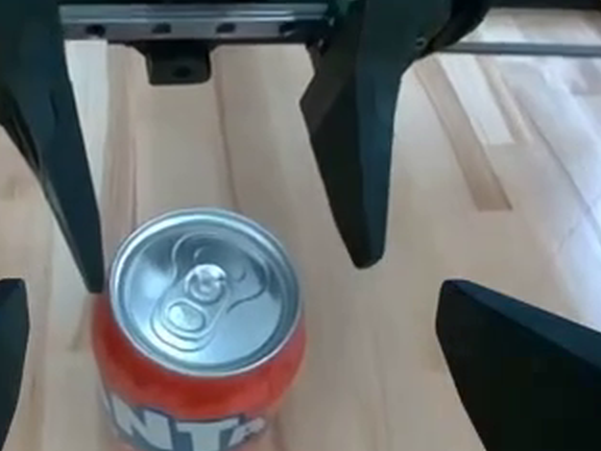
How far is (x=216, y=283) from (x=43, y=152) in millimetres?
60

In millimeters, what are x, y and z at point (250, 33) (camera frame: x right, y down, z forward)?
(-16, -59, 190)

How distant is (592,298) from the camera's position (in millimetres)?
367

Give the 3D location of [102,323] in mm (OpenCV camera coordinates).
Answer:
(-56, 28, 170)

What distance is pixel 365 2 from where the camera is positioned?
174 mm

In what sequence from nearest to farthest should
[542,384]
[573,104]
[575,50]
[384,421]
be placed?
[542,384]
[384,421]
[573,104]
[575,50]

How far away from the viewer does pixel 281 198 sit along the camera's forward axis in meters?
0.360

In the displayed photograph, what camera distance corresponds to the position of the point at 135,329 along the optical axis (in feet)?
0.537

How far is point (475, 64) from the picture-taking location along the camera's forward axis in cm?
47.4

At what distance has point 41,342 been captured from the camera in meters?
0.277

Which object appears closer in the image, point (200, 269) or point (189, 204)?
point (200, 269)

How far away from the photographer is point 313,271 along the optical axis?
33.5cm

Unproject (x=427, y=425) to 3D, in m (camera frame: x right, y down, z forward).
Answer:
(0.055, 0.091, 0.301)

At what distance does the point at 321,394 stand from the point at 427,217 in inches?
5.12

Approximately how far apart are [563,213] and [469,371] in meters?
0.323

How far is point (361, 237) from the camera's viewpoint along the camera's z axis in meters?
0.175

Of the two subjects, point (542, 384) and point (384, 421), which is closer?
point (542, 384)

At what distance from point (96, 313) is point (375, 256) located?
7.9cm

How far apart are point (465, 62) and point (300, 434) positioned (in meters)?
0.307

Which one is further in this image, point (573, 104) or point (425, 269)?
point (573, 104)

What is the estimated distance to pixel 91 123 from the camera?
1.189 ft

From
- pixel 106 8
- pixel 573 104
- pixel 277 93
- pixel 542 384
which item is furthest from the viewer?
pixel 573 104

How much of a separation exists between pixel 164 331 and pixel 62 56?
7.7 centimetres
